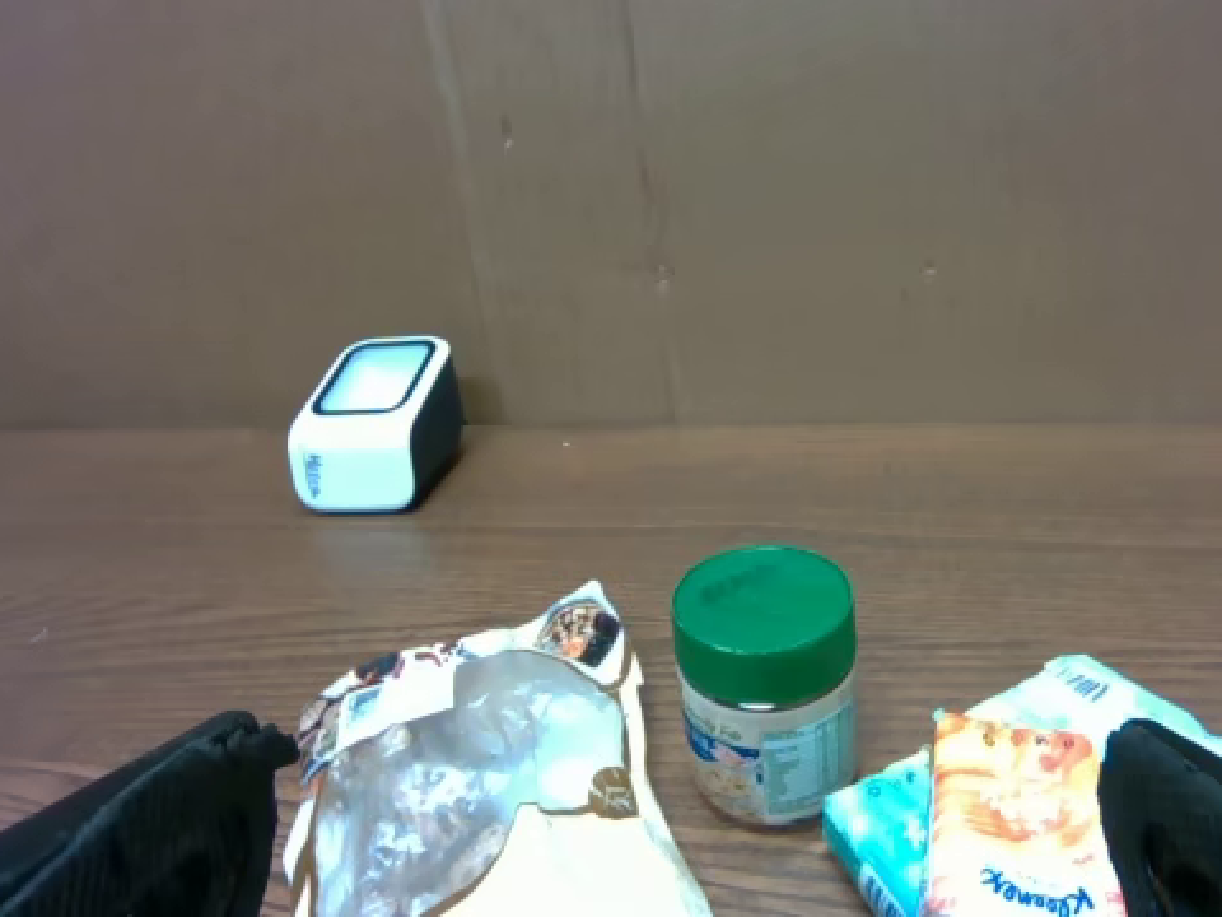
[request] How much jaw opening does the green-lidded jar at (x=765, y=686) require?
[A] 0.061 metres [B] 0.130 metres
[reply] [A]
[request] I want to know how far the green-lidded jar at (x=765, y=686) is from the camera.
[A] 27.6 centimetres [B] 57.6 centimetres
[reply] [A]
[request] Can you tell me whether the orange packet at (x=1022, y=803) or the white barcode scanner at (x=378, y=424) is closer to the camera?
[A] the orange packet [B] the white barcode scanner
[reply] [A]
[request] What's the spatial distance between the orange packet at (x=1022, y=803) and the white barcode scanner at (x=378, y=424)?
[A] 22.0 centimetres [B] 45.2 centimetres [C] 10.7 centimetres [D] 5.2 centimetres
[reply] [B]
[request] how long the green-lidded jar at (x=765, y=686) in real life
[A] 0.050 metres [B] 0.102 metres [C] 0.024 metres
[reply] [B]
